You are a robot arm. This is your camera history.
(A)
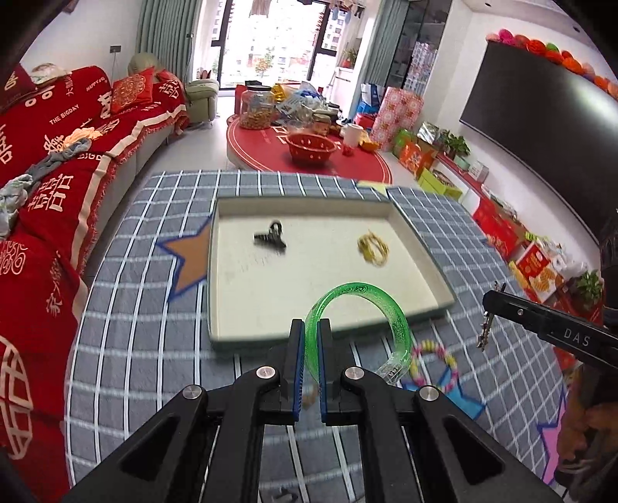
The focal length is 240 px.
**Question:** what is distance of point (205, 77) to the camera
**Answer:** Around 281.7 cm

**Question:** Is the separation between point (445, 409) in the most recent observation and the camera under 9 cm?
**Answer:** Yes

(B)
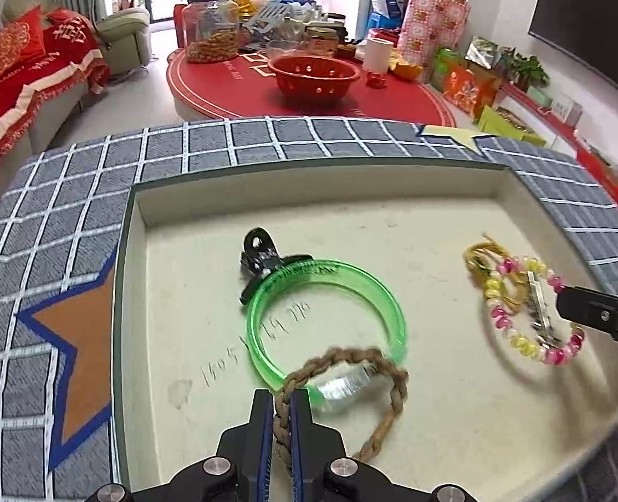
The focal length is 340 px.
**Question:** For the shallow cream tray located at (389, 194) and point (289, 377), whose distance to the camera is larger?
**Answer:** The shallow cream tray located at (389, 194)

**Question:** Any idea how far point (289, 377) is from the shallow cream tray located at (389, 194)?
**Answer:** Around 15.9 cm

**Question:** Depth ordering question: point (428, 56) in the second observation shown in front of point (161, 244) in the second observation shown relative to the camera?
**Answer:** No

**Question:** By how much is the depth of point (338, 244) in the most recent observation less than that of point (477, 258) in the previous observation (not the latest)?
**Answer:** 19.7 cm

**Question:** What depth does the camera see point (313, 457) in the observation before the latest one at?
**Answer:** Around 15.7 cm

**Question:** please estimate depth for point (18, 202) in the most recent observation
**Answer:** Around 22.2 cm

